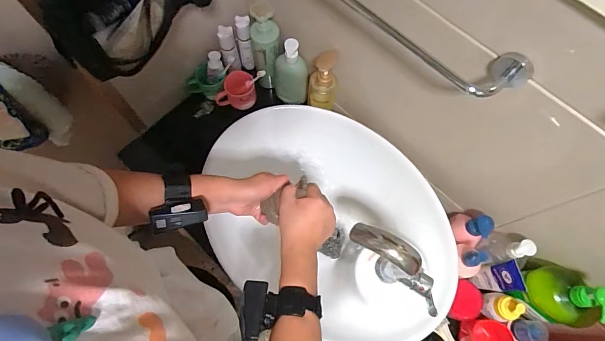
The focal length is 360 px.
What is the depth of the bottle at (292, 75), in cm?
86.0
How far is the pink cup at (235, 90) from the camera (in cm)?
90.7
